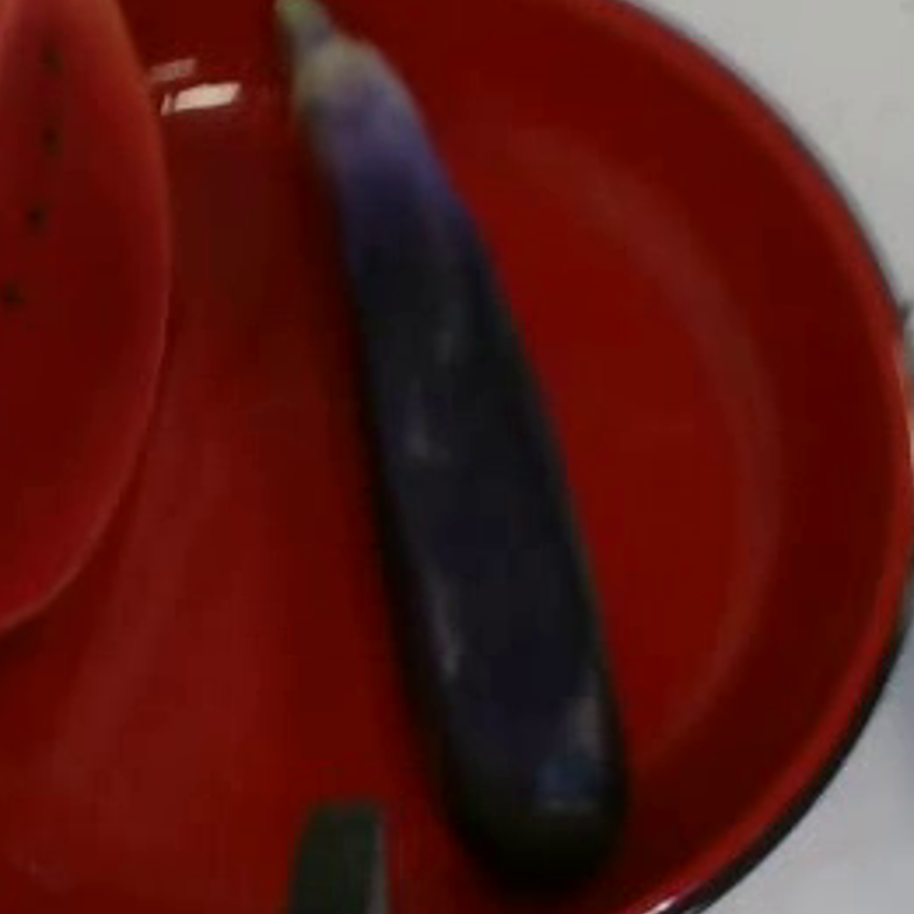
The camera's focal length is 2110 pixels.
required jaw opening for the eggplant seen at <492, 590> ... 3 cm.
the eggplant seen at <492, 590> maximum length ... 18 cm.
